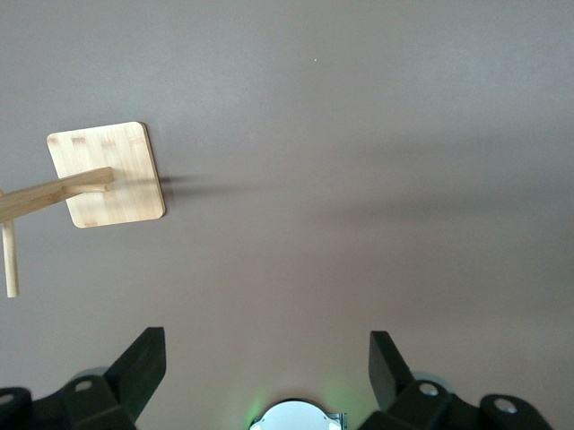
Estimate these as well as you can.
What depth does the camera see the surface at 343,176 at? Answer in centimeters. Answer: ~57 cm
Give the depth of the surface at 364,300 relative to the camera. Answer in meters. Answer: ~0.64 m
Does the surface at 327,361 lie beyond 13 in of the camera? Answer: yes
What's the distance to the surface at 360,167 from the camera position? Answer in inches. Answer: ~22 in
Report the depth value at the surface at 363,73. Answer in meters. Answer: ~0.53 m
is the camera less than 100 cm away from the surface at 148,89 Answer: yes
